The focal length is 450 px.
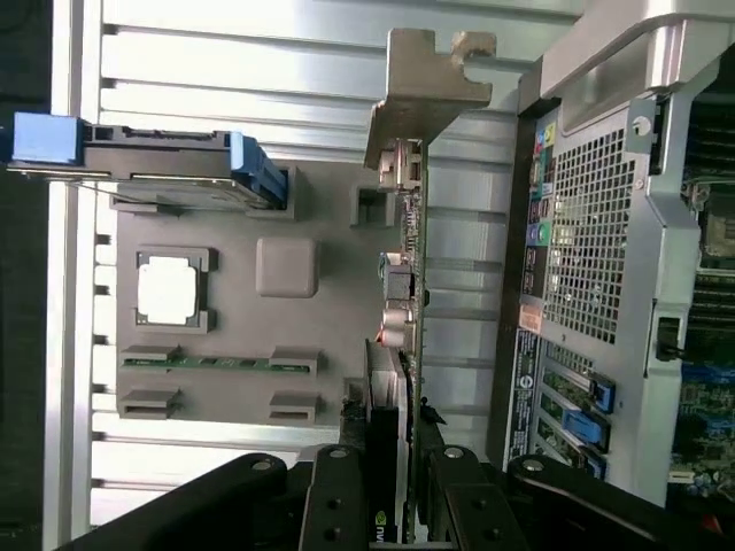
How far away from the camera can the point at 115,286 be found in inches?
13.93

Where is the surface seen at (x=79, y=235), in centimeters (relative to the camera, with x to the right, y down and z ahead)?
(-22.3, -3.5, 34.8)

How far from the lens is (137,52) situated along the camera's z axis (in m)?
0.343

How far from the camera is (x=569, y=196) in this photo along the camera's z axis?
283 millimetres

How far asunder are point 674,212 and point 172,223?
0.321 m

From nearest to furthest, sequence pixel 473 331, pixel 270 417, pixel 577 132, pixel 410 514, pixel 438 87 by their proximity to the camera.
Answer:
pixel 438 87 < pixel 410 514 < pixel 577 132 < pixel 270 417 < pixel 473 331

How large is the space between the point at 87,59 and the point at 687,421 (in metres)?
0.547

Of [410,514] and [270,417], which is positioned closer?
[410,514]

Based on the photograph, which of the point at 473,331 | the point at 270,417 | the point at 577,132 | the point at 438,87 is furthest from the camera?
the point at 473,331

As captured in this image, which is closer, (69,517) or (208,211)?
(208,211)

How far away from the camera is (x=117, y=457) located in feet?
1.200

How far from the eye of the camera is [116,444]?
36.5 centimetres

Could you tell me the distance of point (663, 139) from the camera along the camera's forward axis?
208 mm

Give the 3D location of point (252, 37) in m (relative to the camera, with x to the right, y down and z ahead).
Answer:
(-0.088, -0.187, 0.344)

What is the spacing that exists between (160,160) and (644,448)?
0.251 metres

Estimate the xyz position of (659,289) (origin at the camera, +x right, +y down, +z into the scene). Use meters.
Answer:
(0.128, 0.004, 0.196)

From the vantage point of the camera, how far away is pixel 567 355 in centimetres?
28.4

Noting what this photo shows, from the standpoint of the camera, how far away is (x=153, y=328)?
33.8 centimetres

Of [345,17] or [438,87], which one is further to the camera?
[345,17]

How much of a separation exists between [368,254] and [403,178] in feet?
0.728

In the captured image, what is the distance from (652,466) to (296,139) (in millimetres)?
306

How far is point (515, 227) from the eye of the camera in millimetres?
343

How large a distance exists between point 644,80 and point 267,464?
0.229m
